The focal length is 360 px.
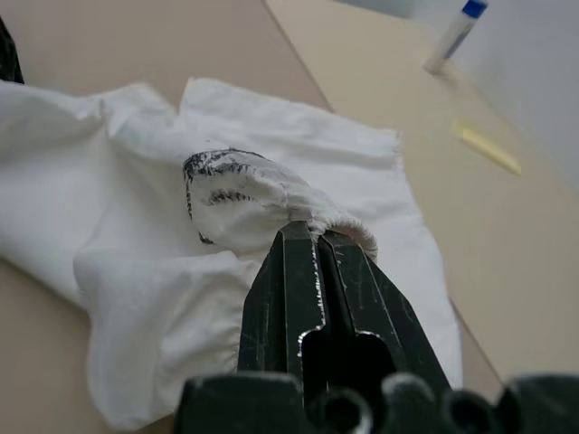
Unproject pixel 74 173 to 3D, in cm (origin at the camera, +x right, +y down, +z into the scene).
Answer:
(-13.7, -2.7, 23.0)

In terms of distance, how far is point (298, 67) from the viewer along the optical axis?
1.605 ft

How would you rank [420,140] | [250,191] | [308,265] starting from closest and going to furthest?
[308,265]
[250,191]
[420,140]

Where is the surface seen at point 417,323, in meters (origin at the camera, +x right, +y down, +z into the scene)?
(0.023, 0.019, 0.062)

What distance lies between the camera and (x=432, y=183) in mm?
442

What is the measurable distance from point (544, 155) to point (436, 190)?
28.0 cm

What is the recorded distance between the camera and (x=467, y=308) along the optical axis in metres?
0.329

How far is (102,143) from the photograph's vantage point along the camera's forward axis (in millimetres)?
243

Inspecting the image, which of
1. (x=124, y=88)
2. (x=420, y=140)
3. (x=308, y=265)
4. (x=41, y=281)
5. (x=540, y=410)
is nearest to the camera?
(x=540, y=410)

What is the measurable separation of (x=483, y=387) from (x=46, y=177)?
13.89 inches

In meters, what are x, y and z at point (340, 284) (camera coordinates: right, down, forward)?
(0.010, 0.013, 0.066)

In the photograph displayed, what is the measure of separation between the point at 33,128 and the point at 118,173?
0.194 feet

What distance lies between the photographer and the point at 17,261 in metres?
0.188

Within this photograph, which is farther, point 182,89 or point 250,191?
point 182,89

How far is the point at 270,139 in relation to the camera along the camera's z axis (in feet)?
1.108

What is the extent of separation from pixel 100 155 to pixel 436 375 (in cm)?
24.5

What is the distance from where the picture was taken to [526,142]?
59.0 cm

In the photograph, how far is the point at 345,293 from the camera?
64mm

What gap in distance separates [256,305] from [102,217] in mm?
184

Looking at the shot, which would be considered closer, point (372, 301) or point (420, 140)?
point (372, 301)

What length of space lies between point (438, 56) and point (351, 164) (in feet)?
1.249

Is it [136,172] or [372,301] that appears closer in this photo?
[372,301]

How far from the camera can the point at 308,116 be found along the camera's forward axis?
38.9 centimetres
